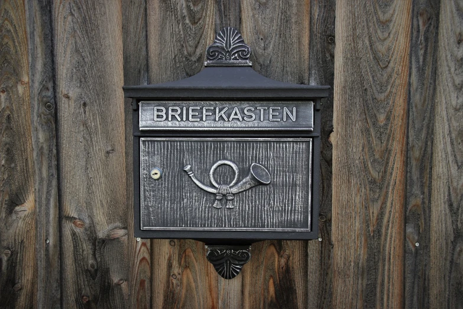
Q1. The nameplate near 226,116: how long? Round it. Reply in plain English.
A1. 31 centimetres.

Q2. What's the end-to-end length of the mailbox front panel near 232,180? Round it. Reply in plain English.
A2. Best guess, 32 centimetres.

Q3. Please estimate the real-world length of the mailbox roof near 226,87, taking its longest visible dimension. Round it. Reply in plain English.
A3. 37 centimetres.

